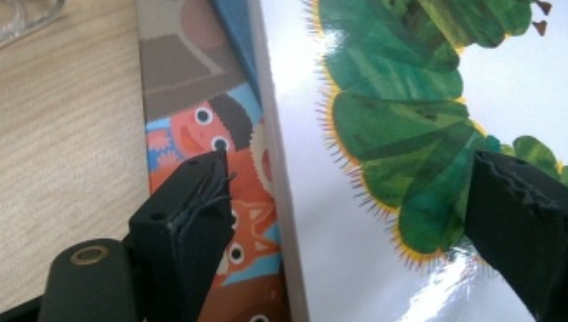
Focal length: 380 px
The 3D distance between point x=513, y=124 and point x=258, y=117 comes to 7.3 centimeters.
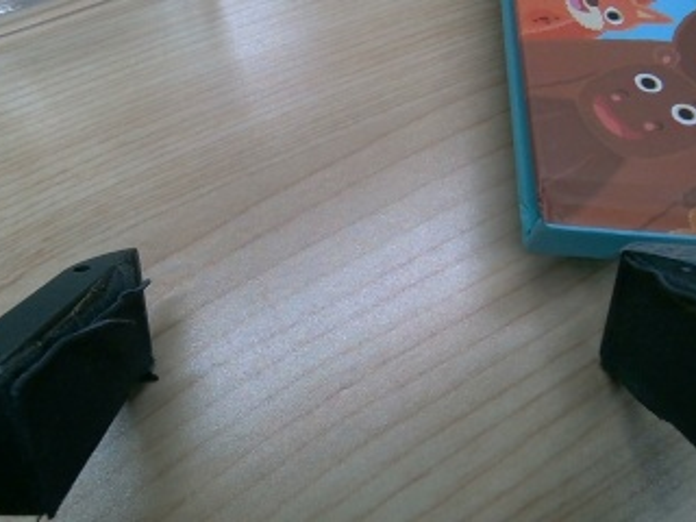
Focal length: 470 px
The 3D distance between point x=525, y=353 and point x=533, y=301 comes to 1.2 centimeters.
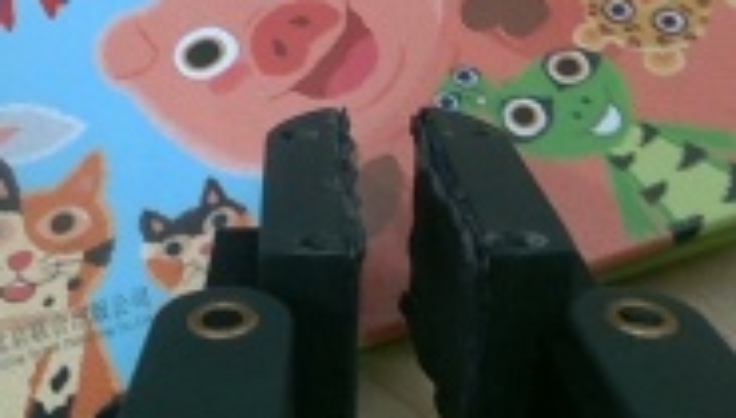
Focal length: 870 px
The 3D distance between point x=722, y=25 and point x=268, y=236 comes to 8.5 centimeters.
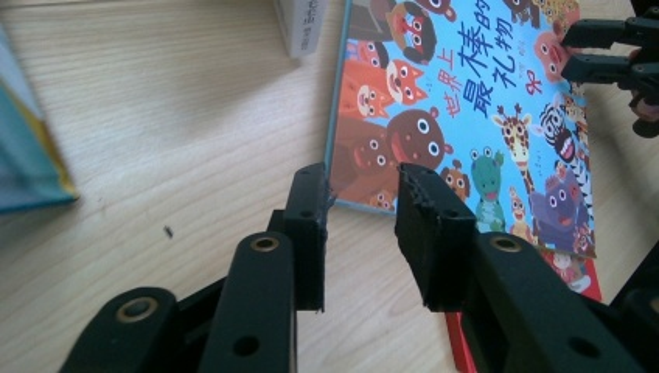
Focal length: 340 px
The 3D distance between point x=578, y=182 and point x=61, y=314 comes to 36.1 centimeters.
